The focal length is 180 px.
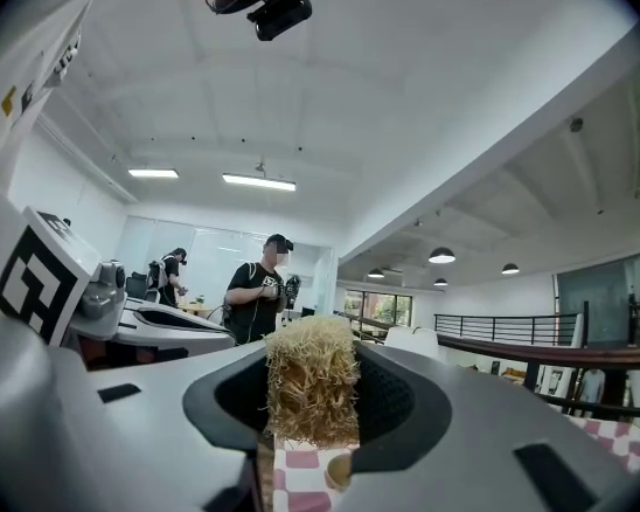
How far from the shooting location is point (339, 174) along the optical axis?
10.854 feet

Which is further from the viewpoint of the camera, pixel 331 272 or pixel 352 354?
pixel 331 272

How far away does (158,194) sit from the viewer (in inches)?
134.27

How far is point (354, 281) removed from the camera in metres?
6.06

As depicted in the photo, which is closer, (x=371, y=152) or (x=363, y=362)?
(x=363, y=362)

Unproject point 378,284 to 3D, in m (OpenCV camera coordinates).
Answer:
(2.102, 1.019, 6.089)

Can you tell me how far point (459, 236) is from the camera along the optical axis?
428.0cm

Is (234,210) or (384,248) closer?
(234,210)

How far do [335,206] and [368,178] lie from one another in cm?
117.8

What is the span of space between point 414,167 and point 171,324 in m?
2.11

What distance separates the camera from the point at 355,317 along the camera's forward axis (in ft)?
8.88

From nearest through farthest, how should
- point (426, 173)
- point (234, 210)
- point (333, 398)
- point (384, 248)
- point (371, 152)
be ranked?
point (333, 398), point (426, 173), point (371, 152), point (234, 210), point (384, 248)

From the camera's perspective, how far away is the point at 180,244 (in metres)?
3.31

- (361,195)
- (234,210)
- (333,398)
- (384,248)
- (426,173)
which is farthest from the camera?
(384,248)

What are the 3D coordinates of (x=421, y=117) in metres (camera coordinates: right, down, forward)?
(1.100, -1.511, 1.486)

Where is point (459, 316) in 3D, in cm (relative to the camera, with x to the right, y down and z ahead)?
(490.1, 210.5, 510.1)

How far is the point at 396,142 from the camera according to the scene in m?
2.00

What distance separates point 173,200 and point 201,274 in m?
2.04

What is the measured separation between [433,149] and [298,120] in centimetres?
201.9

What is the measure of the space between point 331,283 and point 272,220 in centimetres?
183.8

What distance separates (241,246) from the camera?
3.54m

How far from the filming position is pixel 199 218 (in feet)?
11.46

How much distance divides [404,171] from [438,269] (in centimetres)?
554.2
